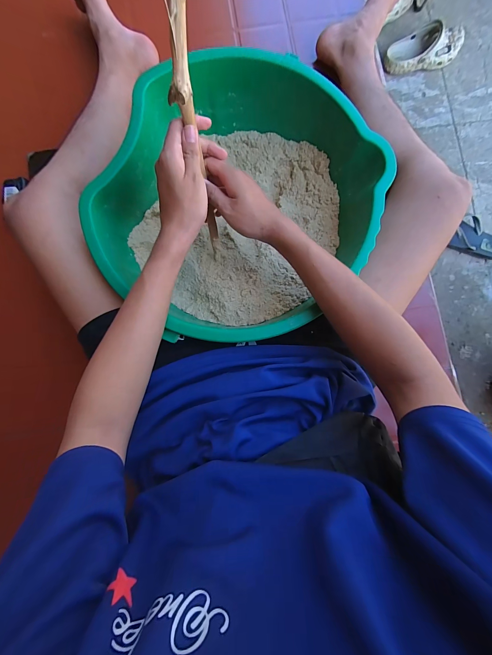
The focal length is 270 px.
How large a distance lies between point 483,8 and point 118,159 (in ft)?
5.123

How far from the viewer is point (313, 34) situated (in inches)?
26.33

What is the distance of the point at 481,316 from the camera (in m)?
0.852

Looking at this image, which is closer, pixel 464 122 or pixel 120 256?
pixel 120 256

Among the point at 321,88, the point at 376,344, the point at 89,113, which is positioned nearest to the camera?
the point at 376,344

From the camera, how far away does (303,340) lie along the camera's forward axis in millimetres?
424

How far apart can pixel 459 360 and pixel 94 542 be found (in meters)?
1.004

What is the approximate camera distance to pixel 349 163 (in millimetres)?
459

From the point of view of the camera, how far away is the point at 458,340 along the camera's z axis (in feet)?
2.768

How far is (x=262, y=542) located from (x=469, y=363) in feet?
2.986

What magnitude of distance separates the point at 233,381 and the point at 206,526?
6.28 inches

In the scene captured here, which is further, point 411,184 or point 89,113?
point 89,113

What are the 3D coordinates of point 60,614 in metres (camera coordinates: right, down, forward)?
(-0.126, 0.196, 0.183)

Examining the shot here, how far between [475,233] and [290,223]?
871 millimetres

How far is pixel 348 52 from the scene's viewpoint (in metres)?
0.591

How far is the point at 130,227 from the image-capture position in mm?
495

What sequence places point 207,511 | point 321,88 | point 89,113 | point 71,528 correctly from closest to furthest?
1. point 71,528
2. point 207,511
3. point 321,88
4. point 89,113

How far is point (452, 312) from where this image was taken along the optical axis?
0.864 m

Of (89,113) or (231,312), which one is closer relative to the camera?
(231,312)

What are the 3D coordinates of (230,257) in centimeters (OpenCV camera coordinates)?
(-2.8, -12.8, 49.1)

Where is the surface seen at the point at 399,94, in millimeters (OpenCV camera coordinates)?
(548, -832, 963)

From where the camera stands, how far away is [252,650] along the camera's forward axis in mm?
171

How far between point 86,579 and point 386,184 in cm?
56.5
